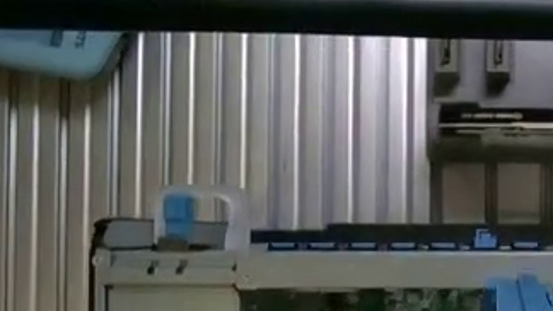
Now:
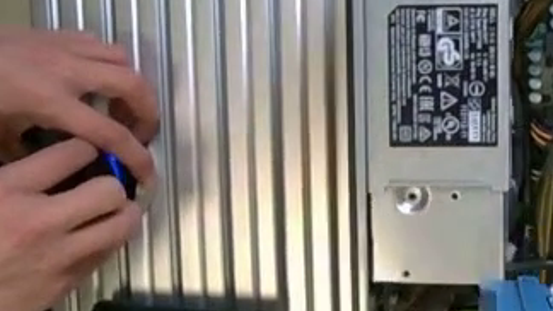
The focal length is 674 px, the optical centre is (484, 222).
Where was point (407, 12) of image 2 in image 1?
out of view
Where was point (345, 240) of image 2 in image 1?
out of view
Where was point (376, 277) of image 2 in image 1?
out of view
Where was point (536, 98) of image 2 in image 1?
out of view
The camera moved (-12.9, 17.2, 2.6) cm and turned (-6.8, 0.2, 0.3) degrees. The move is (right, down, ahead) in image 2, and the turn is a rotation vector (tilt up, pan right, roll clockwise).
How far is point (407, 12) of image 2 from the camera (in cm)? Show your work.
Same point in image 1: out of view, so can't triangulate
Depth ≈ 30.6 cm
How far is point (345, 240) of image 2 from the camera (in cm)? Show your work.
Same point in image 1: out of view, so can't triangulate
Depth ≈ 48.5 cm
